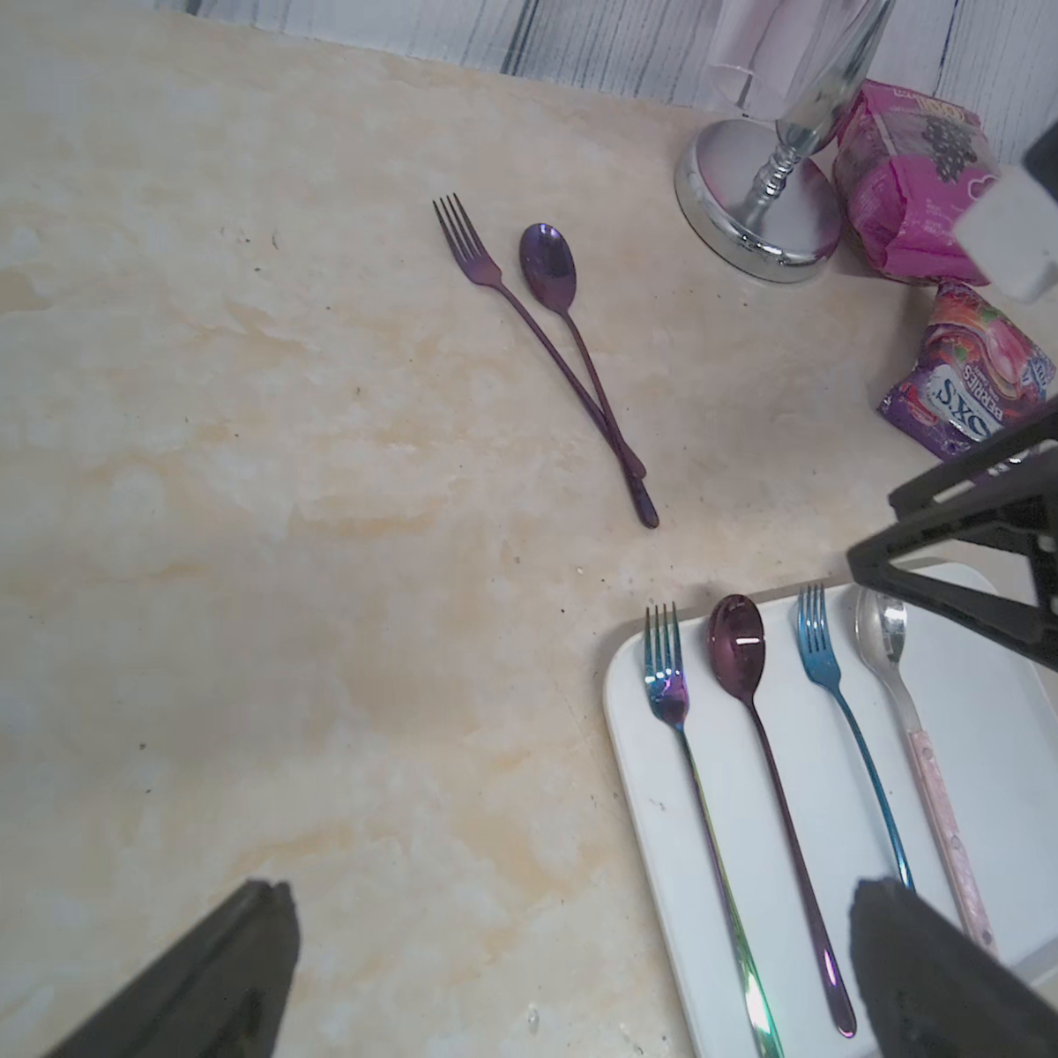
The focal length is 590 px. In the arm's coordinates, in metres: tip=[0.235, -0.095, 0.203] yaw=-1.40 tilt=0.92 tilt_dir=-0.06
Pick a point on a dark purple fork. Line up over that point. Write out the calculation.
Dark purple fork: at (473, 252)
Spot straight below the gripper: (421, 847)
Gap right in the picture ~ 0.006 m
Gap up in the picture ~ 0.316 m
Picture right, in the arm's axes = (cos(yaw), sin(yaw)) = (cos(-1.40), sin(-1.40)) = (0.170, -0.985)
Picture up, in the arm's axes = (-sin(yaw), cos(yaw)) = (0.985, 0.170)
Move = gap right * picture right + gap up * picture up = 0.006 * (0.170, -0.985) + 0.316 * (0.985, 0.170) = (0.312, 0.048) m
Target = tip + move = (0.235, -0.095) + (0.312, 0.048) = (0.547, -0.047) m
Length of the move = sqrt(0.312**2 + 0.048**2) = 0.316 m
Already lined up (within 0.02 m)? 0.316 >= 0.02, so no
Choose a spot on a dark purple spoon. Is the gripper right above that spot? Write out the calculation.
Dark purple spoon: at (547, 266)
Spot straight below the gripper: (421, 847)
Gap right in the picture ~ 0.052 m
Gap up in the picture ~ 0.311 m
Picture right, in the arm's axes = (cos(yaw), sin(yaw)) = (cos(-1.40), sin(-1.40)) = (0.170, -0.985)
Picture up, in the arm's axes = (-sin(yaw), cos(yaw)) = (0.985, 0.170)
Move = gap right * picture right + gap up * picture up = 0.052 * (0.170, -0.985) + 0.311 * (0.985, 0.170) = (0.315, 0.002) m
Target = tip + move = (0.235, -0.095) + (0.315, 0.002) = (0.550, -0.093) m
Length of the move = sqrt(0.315**2 + 0.002**2) = 0.315 m
Lined up (within 0.02 m)? 0.315 >= 0.02, so no
